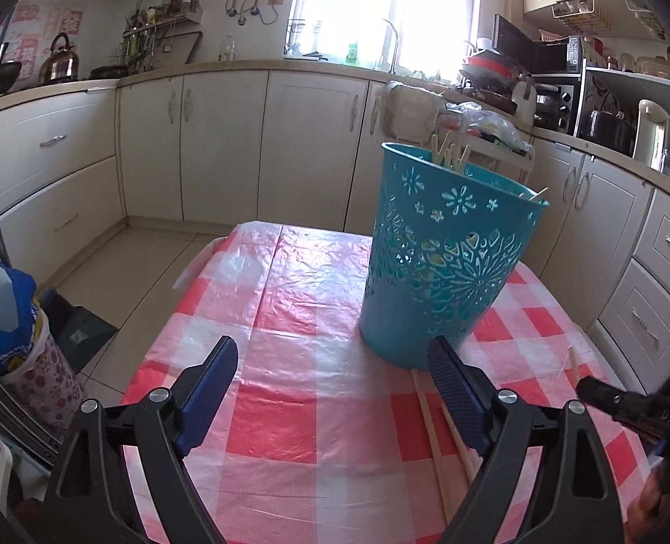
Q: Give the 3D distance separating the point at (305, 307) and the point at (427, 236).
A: about 146 mm
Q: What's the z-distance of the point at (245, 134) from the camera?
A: about 934 mm
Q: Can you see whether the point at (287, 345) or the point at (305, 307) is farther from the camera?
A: the point at (305, 307)
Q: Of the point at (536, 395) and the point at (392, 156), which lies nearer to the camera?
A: the point at (392, 156)
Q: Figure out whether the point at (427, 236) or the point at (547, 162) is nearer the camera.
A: the point at (427, 236)
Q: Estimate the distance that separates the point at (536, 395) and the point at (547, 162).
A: about 1061 mm
